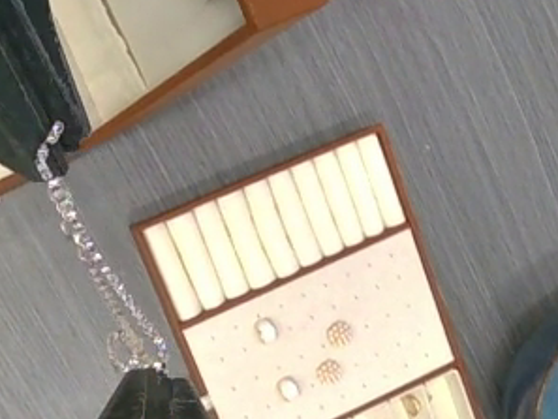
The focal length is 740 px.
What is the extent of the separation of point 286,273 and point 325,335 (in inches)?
1.73

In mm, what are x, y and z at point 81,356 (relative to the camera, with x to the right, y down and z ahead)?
(-114, 84, 409)

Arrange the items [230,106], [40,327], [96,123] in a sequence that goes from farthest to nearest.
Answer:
1. [230,106]
2. [40,327]
3. [96,123]

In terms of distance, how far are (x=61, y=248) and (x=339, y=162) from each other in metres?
0.166

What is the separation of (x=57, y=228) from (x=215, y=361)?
0.384 ft

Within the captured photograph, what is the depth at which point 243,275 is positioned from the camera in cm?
41.9

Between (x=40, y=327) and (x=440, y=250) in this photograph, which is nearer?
(x=40, y=327)

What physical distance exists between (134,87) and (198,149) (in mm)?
115

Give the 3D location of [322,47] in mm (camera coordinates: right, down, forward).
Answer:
(23, -94, 456)

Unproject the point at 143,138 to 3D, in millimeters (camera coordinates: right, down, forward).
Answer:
(-78, -40, 421)

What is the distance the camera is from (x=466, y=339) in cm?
48.7

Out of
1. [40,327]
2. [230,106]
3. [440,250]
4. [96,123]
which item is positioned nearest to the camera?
[96,123]

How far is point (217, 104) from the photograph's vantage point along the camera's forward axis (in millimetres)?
435

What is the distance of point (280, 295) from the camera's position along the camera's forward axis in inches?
16.69

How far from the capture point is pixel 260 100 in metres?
0.443

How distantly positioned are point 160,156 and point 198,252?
0.060 meters

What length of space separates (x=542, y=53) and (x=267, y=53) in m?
0.179

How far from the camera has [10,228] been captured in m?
0.397

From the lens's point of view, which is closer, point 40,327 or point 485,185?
point 40,327

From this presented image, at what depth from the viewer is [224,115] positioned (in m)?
0.436

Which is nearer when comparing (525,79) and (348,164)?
(348,164)

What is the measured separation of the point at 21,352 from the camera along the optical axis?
0.399 meters

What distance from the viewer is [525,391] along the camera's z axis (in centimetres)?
45.5
